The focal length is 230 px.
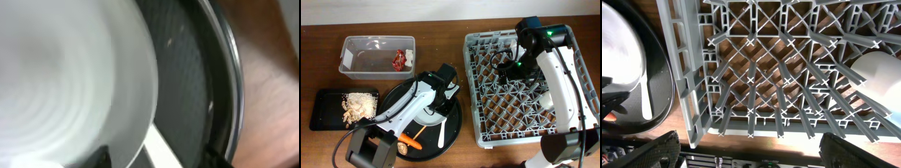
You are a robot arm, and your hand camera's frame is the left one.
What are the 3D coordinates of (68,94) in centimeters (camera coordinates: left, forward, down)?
(5.2, 15.3, 0.7)

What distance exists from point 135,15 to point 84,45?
0.04 metres

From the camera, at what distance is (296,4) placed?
14.1cm

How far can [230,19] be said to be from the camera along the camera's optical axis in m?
0.16

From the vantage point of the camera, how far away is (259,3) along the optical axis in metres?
0.16

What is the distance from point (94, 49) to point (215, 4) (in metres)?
0.08

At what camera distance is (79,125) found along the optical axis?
0.536ft

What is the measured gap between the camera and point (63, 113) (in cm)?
15.7

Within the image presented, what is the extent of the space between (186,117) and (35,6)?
0.13 meters

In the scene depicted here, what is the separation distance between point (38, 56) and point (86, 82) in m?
0.03

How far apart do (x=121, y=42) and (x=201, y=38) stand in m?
0.06

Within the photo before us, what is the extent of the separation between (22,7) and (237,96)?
0.15 metres

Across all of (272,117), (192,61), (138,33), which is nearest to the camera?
(138,33)

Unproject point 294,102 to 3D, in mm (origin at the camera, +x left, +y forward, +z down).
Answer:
(-136, 214, 17)

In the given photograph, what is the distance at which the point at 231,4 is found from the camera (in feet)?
0.51

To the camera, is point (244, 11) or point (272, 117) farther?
point (272, 117)

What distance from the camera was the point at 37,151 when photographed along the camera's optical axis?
0.546 ft

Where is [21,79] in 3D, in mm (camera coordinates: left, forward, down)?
(77, 144, -3)

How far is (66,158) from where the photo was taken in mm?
171

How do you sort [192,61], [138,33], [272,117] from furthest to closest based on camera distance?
[272,117]
[192,61]
[138,33]

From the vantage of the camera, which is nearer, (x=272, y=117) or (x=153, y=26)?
(x=153, y=26)

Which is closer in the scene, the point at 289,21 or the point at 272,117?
the point at 289,21

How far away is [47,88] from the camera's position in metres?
0.15
